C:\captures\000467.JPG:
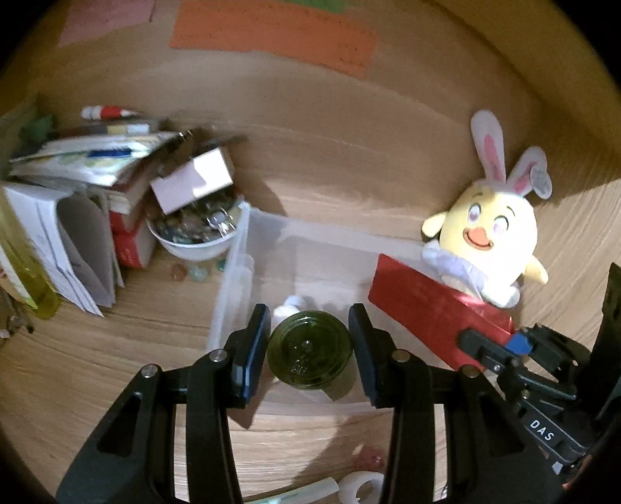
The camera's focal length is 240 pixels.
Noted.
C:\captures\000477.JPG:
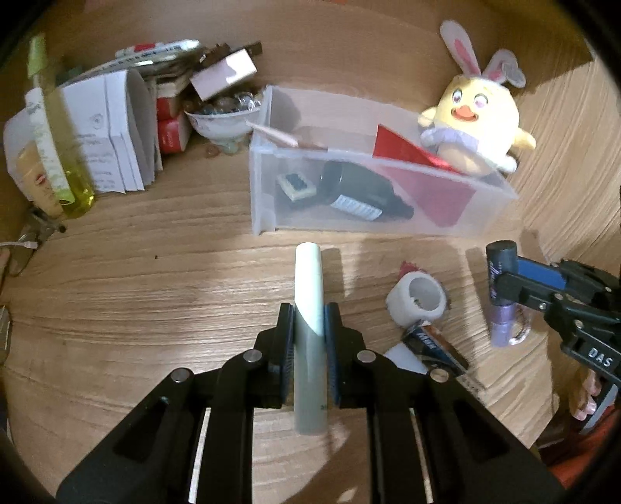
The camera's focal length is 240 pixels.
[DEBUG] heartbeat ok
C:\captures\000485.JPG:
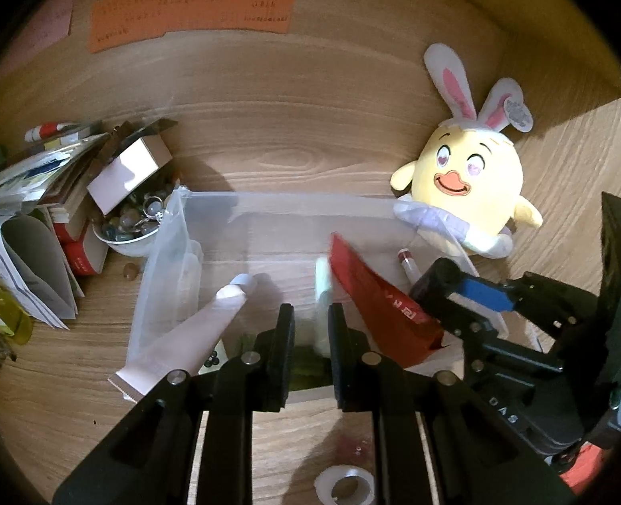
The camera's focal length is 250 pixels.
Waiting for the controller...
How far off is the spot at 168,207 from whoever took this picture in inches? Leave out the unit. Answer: 6.5
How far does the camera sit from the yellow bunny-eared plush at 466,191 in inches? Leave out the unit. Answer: 9.0
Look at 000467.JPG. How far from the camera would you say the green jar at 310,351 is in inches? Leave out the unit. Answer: 4.0
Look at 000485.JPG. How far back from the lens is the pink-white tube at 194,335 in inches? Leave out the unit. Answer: 4.8
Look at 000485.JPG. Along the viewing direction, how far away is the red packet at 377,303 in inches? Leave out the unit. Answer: 7.3
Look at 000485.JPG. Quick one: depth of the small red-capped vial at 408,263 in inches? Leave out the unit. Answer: 10.3
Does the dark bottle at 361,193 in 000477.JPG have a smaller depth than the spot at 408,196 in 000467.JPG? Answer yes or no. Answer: Yes
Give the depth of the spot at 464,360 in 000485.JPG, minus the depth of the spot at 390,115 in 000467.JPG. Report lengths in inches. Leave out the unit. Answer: -5.2
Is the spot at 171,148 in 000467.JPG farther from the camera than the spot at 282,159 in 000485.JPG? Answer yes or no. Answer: No
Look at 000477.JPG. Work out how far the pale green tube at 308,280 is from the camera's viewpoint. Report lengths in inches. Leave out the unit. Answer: 5.2
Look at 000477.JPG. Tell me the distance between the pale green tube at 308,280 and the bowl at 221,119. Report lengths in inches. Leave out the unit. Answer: 8.1
